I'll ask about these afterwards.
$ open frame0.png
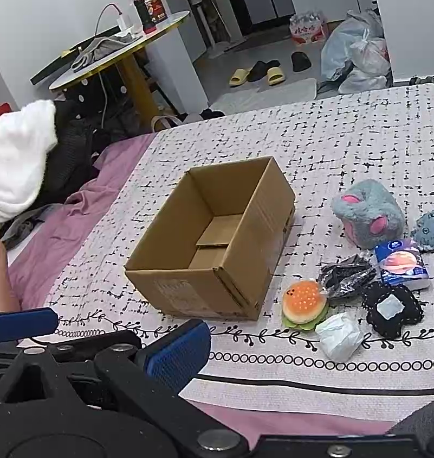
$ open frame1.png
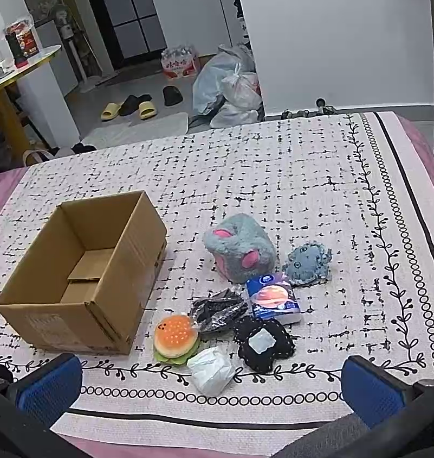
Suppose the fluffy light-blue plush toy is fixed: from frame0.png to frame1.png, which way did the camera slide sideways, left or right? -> Right.
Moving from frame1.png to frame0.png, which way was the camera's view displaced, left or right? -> Left.
